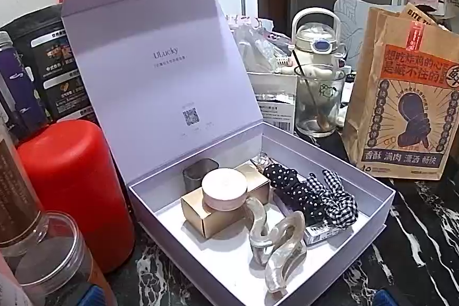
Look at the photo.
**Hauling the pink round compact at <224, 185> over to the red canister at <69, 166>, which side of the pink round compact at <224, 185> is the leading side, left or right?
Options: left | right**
left

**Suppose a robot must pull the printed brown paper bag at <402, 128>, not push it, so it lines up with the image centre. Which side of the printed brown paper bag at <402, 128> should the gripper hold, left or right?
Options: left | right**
left

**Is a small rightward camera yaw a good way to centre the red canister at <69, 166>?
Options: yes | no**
no

